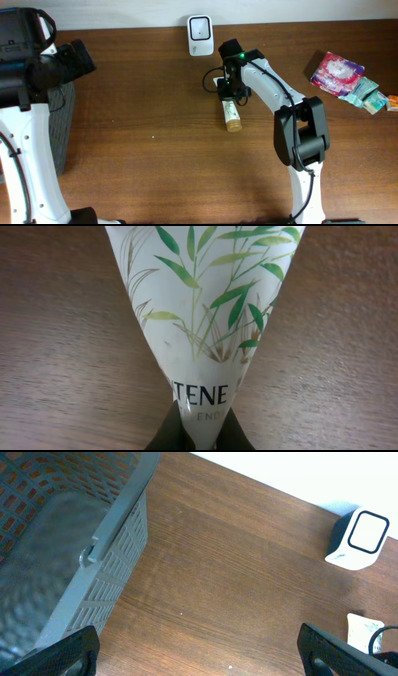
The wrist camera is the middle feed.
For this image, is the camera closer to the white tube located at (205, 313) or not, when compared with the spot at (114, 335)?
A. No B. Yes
B
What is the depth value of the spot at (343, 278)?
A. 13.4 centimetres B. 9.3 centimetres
B
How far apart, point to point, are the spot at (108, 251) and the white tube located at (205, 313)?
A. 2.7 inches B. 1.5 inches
A
